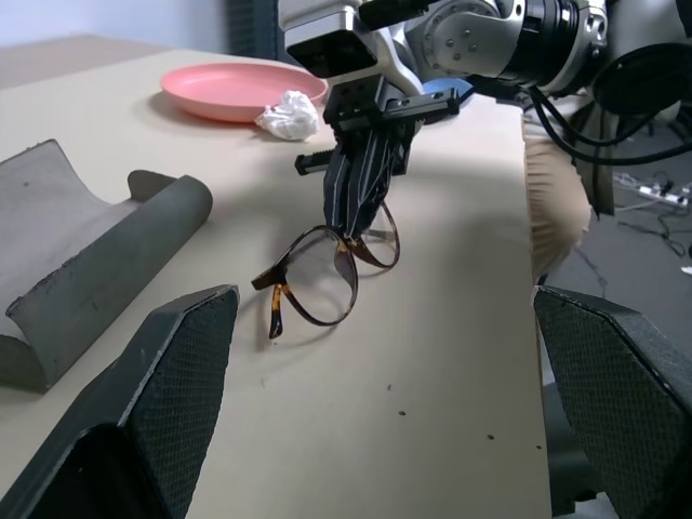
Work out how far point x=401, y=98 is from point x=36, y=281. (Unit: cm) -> Roughly 23.8 cm
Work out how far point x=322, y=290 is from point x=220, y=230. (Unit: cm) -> Roughly 9.2 cm
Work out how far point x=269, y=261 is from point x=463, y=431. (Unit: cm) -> Roughly 14.5 cm
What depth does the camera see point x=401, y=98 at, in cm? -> Roughly 26.7 cm
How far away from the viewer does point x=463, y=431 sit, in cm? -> Roughly 17.5 cm
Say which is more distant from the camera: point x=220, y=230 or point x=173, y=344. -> Point x=220, y=230
